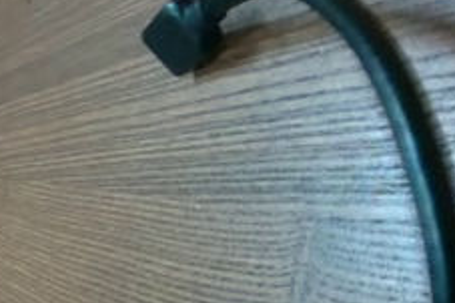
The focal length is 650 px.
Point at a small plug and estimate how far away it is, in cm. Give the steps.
Location: (181, 35)
Edges: (161, 11), (209, 60)
Apparent size = sqrt((209 - 161)^2 + (60 - 11)^2) = 69 px
True size ≈ 1.7 cm
Depth = focal length * true size / apparent size = 650 * 1.7 / 69 = 16.0 cm
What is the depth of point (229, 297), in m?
0.147
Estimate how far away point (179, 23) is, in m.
0.158
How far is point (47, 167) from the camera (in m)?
0.238
